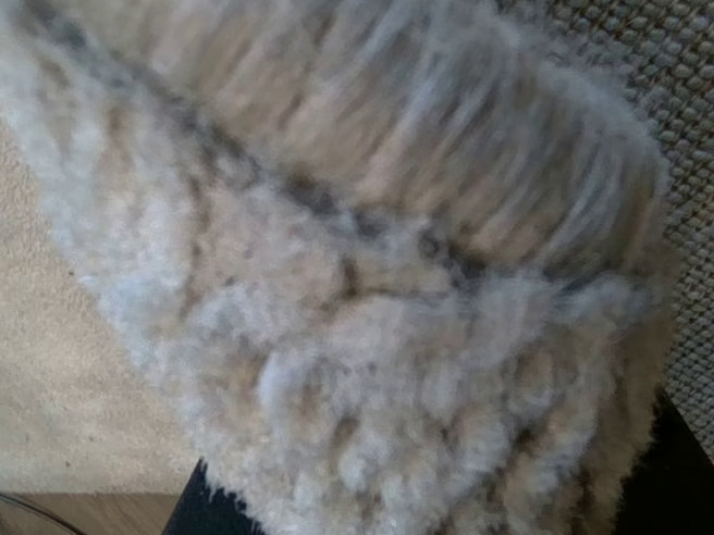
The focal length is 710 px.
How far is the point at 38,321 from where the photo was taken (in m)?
0.504

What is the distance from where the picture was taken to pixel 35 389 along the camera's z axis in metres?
0.576

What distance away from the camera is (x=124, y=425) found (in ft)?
1.807

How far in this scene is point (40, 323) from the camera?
0.505 m

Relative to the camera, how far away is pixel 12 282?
486 millimetres
